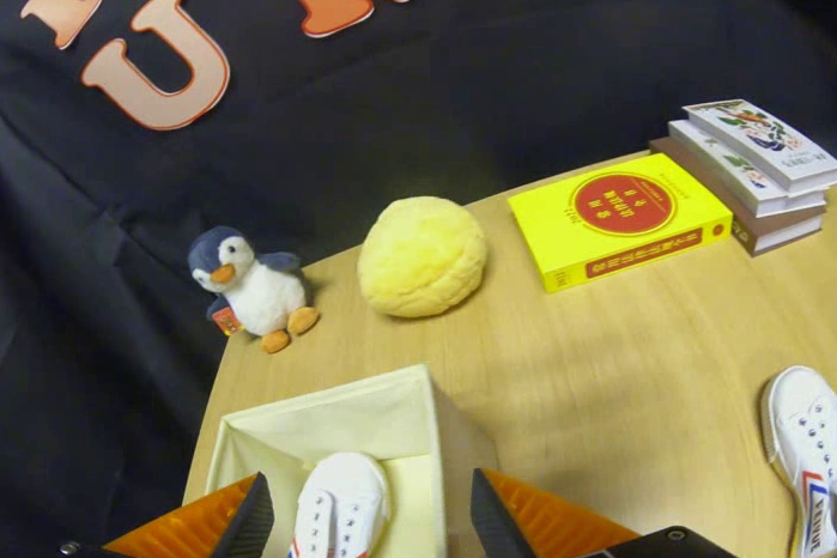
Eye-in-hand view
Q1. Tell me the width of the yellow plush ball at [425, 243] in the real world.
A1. 5.8 in

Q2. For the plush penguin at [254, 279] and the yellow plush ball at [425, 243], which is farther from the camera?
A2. The plush penguin

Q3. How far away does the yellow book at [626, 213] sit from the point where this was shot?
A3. 15.4 in

